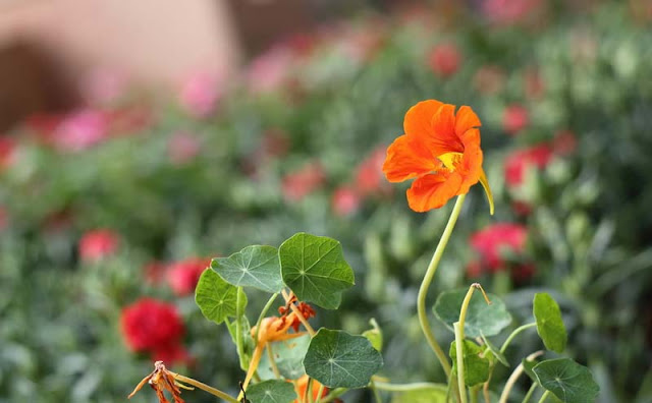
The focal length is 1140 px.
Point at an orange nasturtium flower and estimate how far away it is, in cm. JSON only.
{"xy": [437, 155], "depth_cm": 54.3}
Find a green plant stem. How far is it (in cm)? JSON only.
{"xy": [427, 286], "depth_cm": 54.0}
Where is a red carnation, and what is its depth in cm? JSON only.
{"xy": [151, 326], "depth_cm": 88.3}
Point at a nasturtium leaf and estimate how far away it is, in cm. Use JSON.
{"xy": [341, 359], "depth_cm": 54.3}
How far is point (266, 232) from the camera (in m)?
1.189
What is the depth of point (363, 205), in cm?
121.1
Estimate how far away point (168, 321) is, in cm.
89.3
